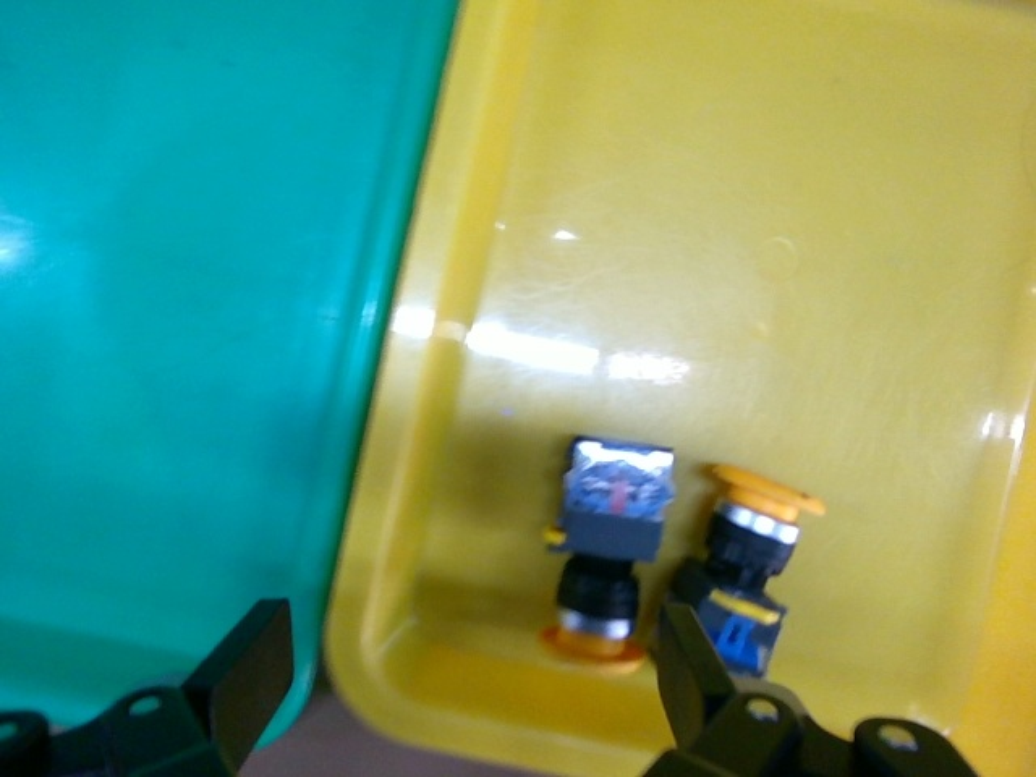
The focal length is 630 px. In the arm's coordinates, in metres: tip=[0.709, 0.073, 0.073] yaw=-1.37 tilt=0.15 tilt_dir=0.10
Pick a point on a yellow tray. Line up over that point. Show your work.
Yellow tray: at (724, 230)
Going straight down, the gripper lands at: (489, 554)
Gap right in the picture ~ 0.092 m
Gap up in the picture ~ 0.121 m
Picture right, in the arm's axes = (cos(yaw), sin(yaw)) = (cos(-1.37), sin(-1.37)) = (0.199, -0.980)
Picture up, in the arm's axes = (-sin(yaw), cos(yaw)) = (0.980, 0.199)
Move = gap right * picture right + gap up * picture up = 0.092 * (0.199, -0.980) + 0.121 * (0.980, 0.199) = (0.137, -0.066) m
Target = tip + move = (0.709, 0.073) + (0.137, -0.066) = (0.846, 0.007) m
Distance to move = sqrt(0.137**2 + (-0.066)**2) = 0.152 m
Already lined up (within 0.02 m)? 0.152 >= 0.02, so no
